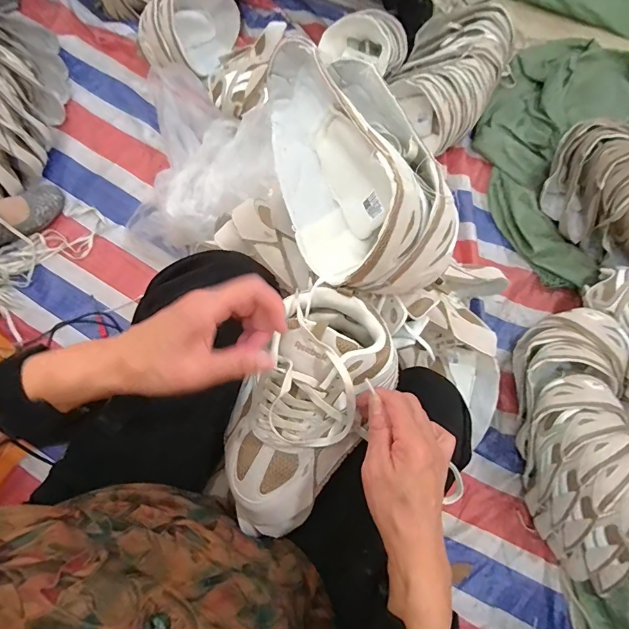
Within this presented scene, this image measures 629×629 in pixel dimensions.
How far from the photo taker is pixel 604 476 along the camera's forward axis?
0.610 meters

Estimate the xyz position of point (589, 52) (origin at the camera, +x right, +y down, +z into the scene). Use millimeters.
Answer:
(710, -677, 1003)

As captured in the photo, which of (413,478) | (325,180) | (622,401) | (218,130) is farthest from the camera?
(218,130)

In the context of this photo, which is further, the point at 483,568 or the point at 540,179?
the point at 540,179

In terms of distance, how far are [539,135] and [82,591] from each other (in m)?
1.152

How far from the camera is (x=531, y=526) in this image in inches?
29.37

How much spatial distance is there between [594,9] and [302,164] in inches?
51.66

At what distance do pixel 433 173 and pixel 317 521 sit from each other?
357 mm

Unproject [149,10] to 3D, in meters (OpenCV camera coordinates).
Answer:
(-0.381, -0.702, 0.898)

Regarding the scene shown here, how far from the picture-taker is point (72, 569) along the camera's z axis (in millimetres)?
214

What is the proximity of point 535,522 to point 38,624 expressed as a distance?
80.1cm

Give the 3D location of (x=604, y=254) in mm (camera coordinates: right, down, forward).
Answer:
(642, -132, 860)

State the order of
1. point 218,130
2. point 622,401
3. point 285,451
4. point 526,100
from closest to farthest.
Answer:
point 285,451 → point 622,401 → point 218,130 → point 526,100

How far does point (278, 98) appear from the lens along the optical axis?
423 millimetres

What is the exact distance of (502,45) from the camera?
904 millimetres

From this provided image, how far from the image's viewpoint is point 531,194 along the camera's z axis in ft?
2.922

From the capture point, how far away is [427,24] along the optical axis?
0.973 metres

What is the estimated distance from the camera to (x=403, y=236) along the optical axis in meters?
0.334

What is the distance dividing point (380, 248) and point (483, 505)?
0.672 m

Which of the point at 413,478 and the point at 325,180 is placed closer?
the point at 413,478

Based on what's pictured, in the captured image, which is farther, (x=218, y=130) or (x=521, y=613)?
(x=218, y=130)

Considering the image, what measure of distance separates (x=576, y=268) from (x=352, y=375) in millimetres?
751

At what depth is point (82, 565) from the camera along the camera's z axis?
0.720 feet
